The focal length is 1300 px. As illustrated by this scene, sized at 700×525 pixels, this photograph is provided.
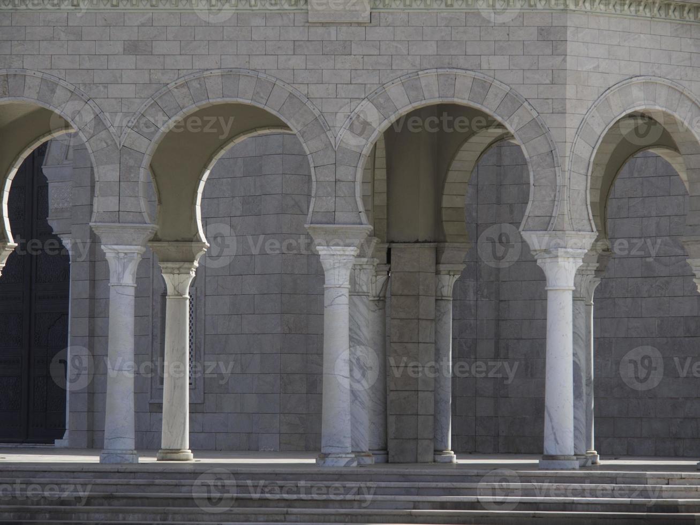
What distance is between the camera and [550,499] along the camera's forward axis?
15930 millimetres

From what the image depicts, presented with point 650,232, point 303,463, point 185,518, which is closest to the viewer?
point 185,518

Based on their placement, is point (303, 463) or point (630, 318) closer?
point (303, 463)

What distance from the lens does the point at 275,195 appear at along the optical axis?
26250mm

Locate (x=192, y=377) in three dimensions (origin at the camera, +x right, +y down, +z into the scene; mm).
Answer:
(-3231, 2357, 26734)

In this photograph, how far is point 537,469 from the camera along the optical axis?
683 inches

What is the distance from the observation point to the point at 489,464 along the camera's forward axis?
20062 mm

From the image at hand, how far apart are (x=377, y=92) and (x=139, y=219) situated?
3650 millimetres

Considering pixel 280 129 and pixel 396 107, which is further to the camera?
pixel 280 129

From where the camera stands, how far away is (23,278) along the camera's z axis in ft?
95.6

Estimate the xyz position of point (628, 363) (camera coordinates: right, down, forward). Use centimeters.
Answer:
(551, 200, 2580)

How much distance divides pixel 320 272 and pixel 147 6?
9536mm

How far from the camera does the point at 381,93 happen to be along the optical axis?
1758cm

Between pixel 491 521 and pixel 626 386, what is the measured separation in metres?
10.7

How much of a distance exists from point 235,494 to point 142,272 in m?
11.8

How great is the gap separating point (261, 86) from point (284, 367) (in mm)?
9513

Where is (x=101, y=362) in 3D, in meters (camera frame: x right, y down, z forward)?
(-5.25, 2.12, 27.53)

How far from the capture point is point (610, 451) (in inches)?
1008

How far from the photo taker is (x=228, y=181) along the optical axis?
26.9 m

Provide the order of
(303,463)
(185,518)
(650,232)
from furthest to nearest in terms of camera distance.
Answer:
(650,232) → (303,463) → (185,518)

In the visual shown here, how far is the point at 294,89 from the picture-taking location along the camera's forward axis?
17.6m

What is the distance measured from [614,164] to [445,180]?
2974mm
